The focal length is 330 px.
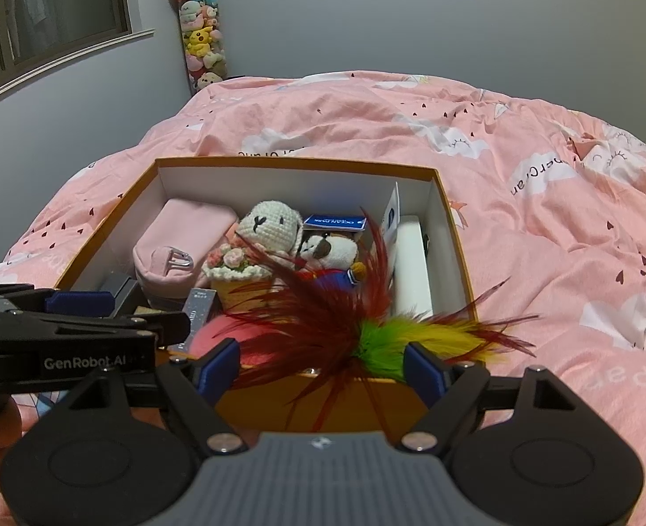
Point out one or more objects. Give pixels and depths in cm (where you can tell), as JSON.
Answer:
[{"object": "box", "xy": [292, 161], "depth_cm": 30.6}, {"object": "window", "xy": [54, 23]}]

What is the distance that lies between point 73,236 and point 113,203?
0.10 m

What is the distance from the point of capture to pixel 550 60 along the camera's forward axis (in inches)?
54.59

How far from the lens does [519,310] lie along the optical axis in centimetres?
25.2

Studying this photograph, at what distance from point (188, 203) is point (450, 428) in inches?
13.71

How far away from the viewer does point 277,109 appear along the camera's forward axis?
614 millimetres

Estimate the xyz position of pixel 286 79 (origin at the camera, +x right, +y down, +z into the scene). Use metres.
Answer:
(-0.133, -0.655, 1.055)

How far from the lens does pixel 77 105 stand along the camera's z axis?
1.14 metres

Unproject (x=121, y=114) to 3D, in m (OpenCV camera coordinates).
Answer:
(-1.099, -0.814, 1.435)

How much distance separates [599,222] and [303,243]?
386mm

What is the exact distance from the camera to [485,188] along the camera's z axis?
47.3cm

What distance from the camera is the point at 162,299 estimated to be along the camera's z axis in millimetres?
278

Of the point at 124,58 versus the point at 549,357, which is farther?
the point at 124,58

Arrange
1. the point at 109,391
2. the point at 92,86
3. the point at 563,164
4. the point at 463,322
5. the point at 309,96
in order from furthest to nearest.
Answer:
the point at 92,86
the point at 309,96
the point at 563,164
the point at 463,322
the point at 109,391

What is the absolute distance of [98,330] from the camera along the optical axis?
0.347 ft

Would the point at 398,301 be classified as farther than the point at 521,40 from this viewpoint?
No

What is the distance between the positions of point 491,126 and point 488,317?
621mm

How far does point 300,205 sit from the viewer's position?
337 mm
